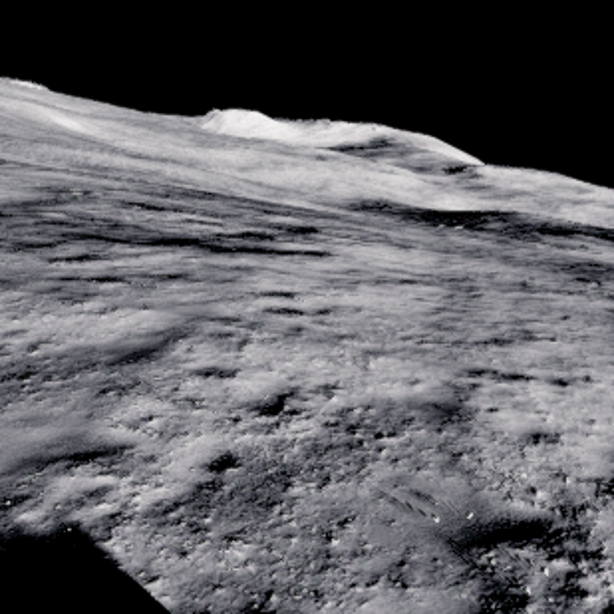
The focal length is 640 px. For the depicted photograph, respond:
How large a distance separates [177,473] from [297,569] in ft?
5.69

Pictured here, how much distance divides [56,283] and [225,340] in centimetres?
372

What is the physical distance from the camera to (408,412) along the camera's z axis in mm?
7958

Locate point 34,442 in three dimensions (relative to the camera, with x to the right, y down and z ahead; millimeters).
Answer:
(-2815, 1409, 6345)

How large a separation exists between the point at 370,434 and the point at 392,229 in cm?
2260

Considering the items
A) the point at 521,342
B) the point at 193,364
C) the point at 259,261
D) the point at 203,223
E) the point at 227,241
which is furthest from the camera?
the point at 203,223

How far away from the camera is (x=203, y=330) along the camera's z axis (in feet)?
31.0

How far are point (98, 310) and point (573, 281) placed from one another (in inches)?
668

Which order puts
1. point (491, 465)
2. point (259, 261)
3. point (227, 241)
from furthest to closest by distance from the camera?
point (227, 241)
point (259, 261)
point (491, 465)

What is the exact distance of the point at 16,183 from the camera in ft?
64.4

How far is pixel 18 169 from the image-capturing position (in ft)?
75.5

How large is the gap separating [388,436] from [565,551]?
2.31m

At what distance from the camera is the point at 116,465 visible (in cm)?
604

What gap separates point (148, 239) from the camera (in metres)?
15.2

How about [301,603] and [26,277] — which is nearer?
[301,603]

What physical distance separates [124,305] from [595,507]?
23.8ft

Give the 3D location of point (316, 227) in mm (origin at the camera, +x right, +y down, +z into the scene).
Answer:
(302, -2781, 23529)

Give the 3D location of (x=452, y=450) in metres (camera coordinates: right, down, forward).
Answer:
(1.61, 1.63, 7.06)

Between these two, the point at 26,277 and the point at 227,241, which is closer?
the point at 26,277

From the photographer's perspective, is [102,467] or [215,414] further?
[215,414]

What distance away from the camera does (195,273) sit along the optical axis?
12779mm

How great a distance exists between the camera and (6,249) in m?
12.6

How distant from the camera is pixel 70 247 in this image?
43.7 feet
